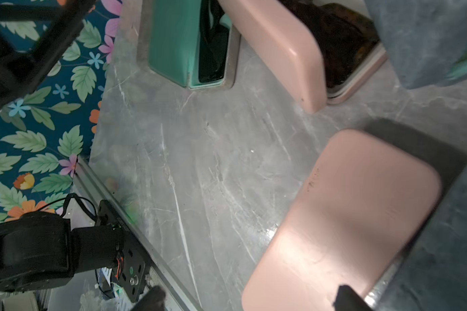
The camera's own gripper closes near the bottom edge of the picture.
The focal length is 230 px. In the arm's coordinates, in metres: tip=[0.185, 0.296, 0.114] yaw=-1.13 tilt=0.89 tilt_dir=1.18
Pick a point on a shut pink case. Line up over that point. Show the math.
Shut pink case: at (340, 244)
Spot straight below the gripper: (312, 265)
Error right in the image: about 0.019 m
Error up in the image: about 0.014 m
Image right, in the arm's axes = (cos(yaw), sin(yaw)) = (cos(-1.13), sin(-1.13)) = (0.427, -0.904)
Image up, in the arm's axes = (-sin(yaw), cos(yaw)) = (0.904, 0.427)
Move = error right * image right + error up * image up = 0.019 * (0.427, -0.904) + 0.014 * (0.904, 0.427) = (0.021, -0.011) m
Goal = tip + move = (0.185, 0.296) + (0.021, -0.011) = (0.206, 0.285) m
Length of the move = sqrt(0.021^2 + (-0.011)^2) = 0.024 m
Lined up before moving (within 0.02 m)? 0.024 >= 0.02, so no
